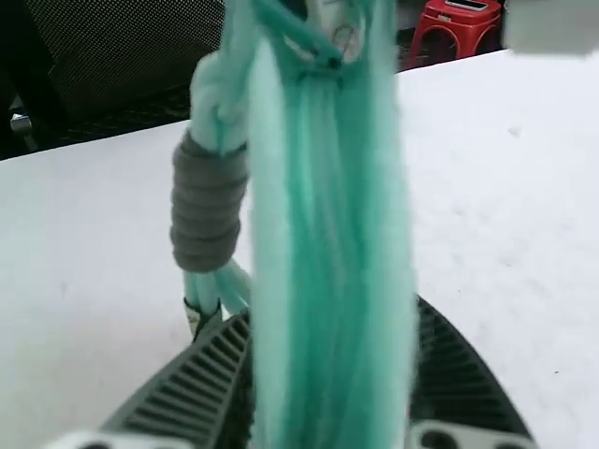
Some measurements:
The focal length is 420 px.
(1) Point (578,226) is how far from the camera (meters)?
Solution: 0.320 meters from the camera.
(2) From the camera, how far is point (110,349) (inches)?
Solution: Close to 10.4 inches.
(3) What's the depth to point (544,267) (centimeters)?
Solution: Approximately 29.4 centimeters.
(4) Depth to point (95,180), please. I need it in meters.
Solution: 0.397 meters from the camera.
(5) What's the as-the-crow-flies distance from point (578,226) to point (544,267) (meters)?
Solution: It comes to 0.056 meters.
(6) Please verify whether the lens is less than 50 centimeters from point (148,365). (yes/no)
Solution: Yes
